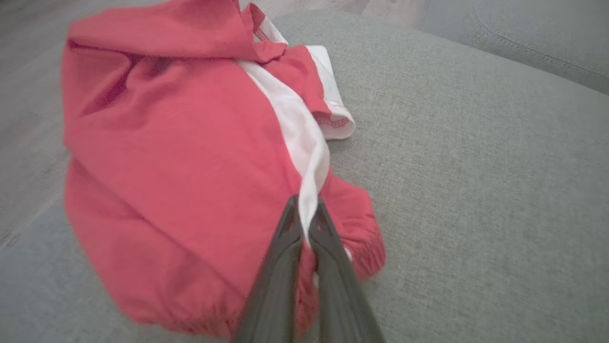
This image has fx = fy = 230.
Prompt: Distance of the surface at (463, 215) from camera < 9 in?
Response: yes

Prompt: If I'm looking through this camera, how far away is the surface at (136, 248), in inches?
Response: Somewhere near 3.8 in.

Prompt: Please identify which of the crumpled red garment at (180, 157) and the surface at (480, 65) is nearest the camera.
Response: The crumpled red garment at (180, 157).

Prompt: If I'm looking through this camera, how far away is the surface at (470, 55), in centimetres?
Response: Maybe 20.0 cm.

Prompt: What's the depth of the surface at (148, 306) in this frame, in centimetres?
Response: Depth: 8.7 cm.

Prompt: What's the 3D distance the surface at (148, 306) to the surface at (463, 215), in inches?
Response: The distance is about 5.8 in.

